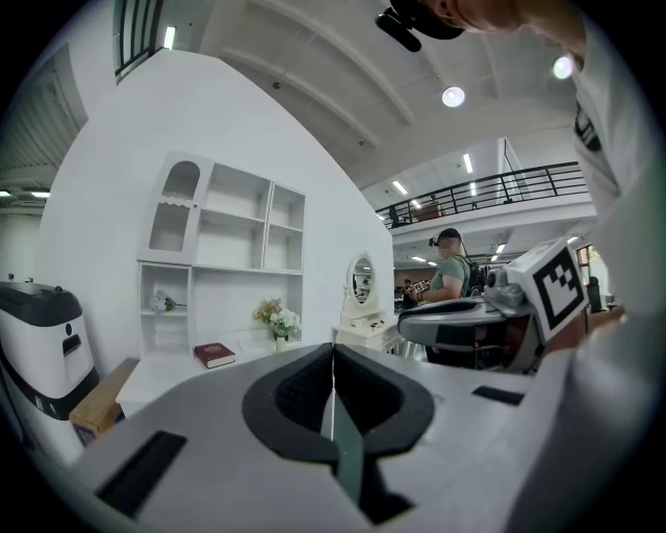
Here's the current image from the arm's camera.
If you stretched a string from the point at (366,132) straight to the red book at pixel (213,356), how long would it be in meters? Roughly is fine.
6.4
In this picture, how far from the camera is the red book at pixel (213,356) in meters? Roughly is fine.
0.6
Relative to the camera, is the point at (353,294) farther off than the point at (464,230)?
no
